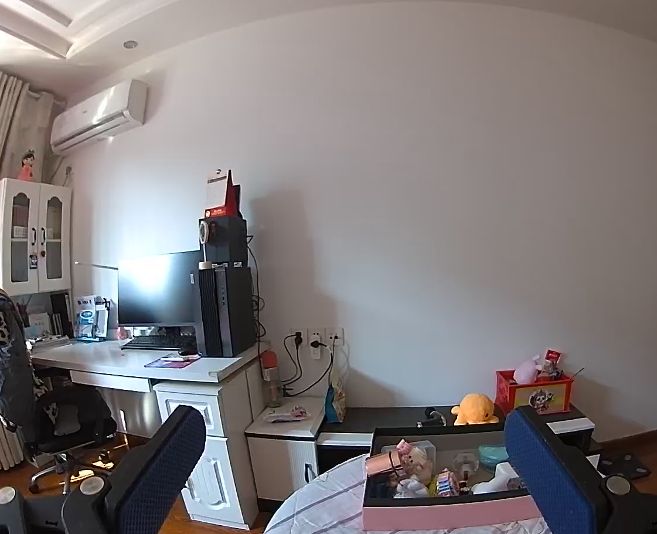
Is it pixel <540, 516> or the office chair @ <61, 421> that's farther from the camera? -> the office chair @ <61, 421>
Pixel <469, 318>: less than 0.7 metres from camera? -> no
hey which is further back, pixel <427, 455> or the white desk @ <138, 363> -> the white desk @ <138, 363>
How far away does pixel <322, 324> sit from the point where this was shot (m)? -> 1.68 metres
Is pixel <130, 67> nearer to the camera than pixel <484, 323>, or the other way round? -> pixel <484, 323>
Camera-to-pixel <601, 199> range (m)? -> 1.45 metres
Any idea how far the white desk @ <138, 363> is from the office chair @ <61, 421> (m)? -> 0.59 metres
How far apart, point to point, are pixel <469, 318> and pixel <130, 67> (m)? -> 2.67 metres
